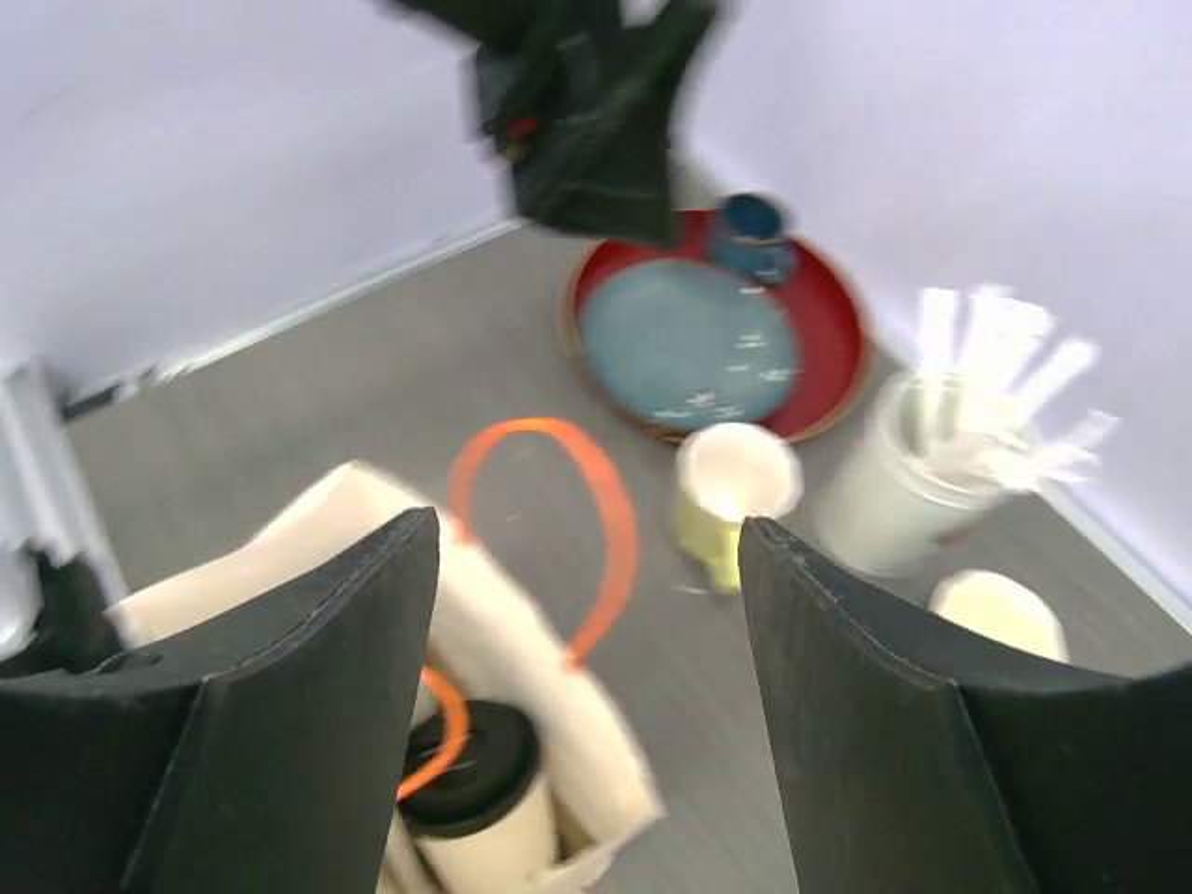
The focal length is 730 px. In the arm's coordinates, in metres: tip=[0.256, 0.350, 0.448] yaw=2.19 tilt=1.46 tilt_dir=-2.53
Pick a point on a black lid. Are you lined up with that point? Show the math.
Black lid: at (494, 772)
Where the gripper would land if it went straight down: (556, 797)
Gap right in the picture ≈ -0.034 m
Gap up in the picture ≈ 0.004 m
Picture right, in the arm's axes = (cos(yaw), sin(yaw)) = (cos(2.19), sin(2.19)) = (-0.580, 0.814)
Picture up, in the arm's axes = (-sin(yaw), cos(yaw)) = (-0.814, -0.580)
Move = gap right × picture right + gap up × picture up = -0.034 × (-0.580, 0.814) + 0.004 × (-0.814, -0.580) = (0.016, -0.030) m
New position = tip + move = (0.256, 0.350) + (0.016, -0.030) = (0.272, 0.320) m
Length of the move = √(0.016² + (-0.030)²) = 0.034 m
Lined up (within 0.02 m)? 0.034 ≥ 0.02, so no
